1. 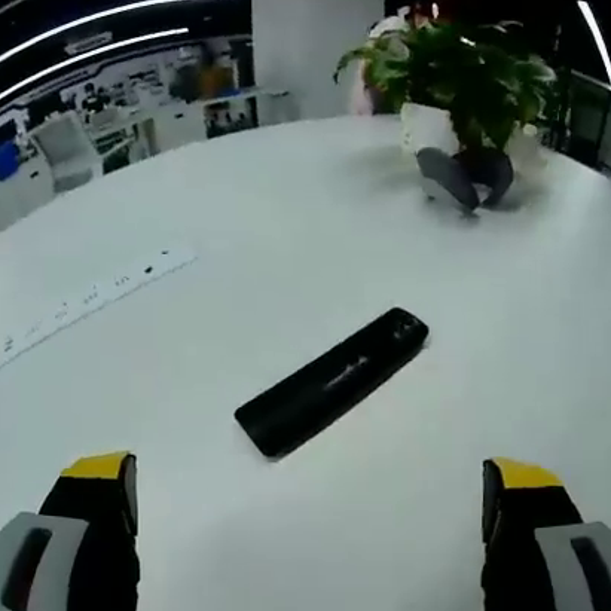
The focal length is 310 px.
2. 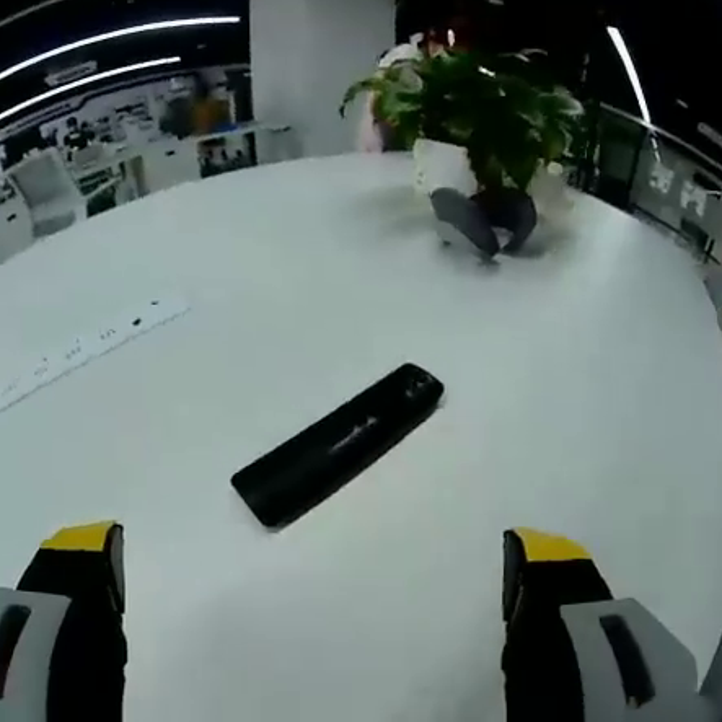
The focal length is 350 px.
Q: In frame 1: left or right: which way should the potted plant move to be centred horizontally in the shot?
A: left
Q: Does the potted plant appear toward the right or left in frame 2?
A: right
